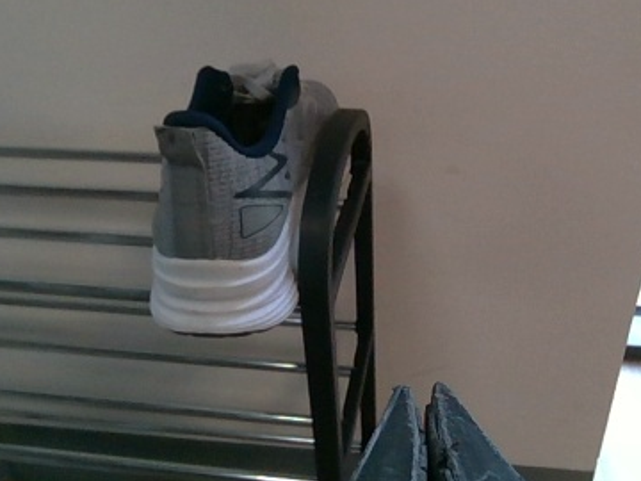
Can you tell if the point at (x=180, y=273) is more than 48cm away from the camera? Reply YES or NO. NO
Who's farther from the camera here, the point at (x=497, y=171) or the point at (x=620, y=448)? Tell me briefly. The point at (x=620, y=448).
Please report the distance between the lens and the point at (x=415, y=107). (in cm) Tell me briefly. Roughly 55.4cm.
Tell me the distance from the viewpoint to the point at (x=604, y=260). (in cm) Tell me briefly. Close to 60.4cm.
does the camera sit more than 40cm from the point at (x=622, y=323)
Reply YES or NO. YES
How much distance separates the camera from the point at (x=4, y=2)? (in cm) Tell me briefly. 56.6cm, roughly.
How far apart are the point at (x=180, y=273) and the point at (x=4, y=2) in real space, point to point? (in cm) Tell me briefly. Somewhere around 33.9cm.
